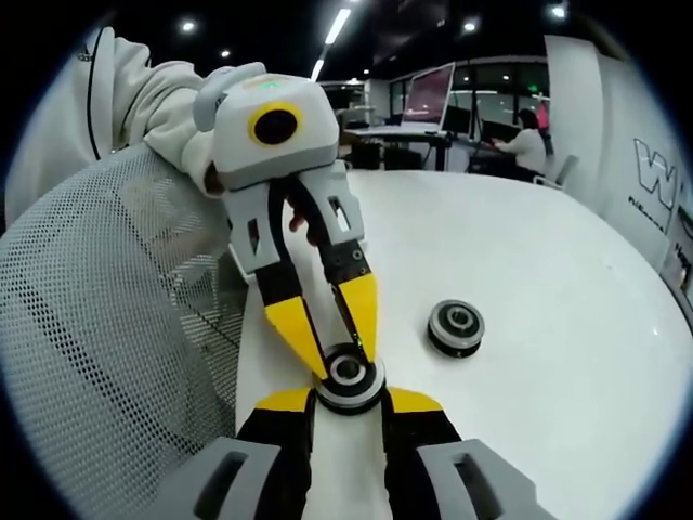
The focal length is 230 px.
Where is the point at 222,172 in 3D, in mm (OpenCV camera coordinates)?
(-67, -54, 98)

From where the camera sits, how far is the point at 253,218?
12.0 cm

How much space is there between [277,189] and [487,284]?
0.207 meters

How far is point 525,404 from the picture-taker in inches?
4.07

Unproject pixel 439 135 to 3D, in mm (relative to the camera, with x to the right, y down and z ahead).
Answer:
(251, -392, 521)

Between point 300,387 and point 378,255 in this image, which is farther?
point 378,255

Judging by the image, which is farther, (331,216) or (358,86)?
(358,86)

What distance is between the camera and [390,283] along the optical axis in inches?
8.13

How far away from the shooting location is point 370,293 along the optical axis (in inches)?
4.86

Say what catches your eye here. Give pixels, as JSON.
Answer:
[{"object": "rubber ring", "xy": [349, 402]}]

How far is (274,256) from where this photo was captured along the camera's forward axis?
0.394 feet

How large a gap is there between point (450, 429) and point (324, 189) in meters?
0.137

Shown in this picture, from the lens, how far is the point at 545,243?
0.272 meters

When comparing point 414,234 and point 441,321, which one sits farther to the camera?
point 414,234

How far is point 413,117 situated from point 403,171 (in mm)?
328

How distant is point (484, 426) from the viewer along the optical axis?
100 mm

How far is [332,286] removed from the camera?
12.9cm

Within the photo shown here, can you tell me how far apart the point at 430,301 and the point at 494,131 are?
3.535 meters
